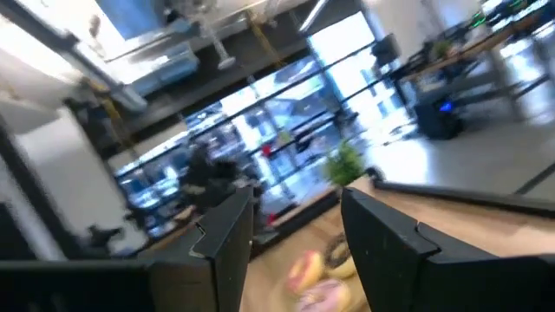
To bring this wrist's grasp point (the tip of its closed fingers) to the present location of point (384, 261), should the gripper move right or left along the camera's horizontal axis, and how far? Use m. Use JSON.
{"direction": "right", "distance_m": 0.019}

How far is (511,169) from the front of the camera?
207.4 cm

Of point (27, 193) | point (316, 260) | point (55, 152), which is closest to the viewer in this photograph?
point (316, 260)

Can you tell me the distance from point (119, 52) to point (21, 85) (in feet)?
3.30

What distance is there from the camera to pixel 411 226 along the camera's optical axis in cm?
7.4

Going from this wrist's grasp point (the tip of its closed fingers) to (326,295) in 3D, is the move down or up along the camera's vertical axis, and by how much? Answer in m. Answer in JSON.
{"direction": "down", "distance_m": 0.185}

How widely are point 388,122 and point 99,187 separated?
4.27 m

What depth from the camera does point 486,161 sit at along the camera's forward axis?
2.35 m

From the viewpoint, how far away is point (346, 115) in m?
4.80

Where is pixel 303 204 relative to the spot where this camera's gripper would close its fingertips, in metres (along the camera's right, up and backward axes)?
(0.077, -0.142, -0.775)

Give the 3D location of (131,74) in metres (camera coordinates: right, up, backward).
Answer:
(-1.960, 1.081, -3.803)

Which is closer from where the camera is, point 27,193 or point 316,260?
point 316,260

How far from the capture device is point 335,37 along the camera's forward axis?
185.98 inches

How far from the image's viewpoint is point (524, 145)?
2284 mm

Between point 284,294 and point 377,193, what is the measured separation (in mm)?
359

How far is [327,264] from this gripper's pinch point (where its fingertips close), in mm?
415

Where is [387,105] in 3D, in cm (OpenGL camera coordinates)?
(189.2, 82.2, -477.6)

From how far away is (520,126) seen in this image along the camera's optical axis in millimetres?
2588

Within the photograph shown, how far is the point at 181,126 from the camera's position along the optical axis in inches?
176.98

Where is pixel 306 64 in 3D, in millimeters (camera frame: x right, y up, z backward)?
(517, 1502, -4746)

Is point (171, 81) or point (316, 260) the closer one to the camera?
point (316, 260)

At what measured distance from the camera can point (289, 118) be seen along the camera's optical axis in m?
4.77

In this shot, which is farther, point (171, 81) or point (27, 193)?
point (171, 81)

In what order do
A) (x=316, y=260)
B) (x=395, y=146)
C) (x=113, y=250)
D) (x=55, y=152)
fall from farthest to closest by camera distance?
1. (x=395, y=146)
2. (x=55, y=152)
3. (x=113, y=250)
4. (x=316, y=260)

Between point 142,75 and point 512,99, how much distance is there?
4.38 meters

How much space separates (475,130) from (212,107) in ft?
11.93

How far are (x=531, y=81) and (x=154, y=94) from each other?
15.901ft
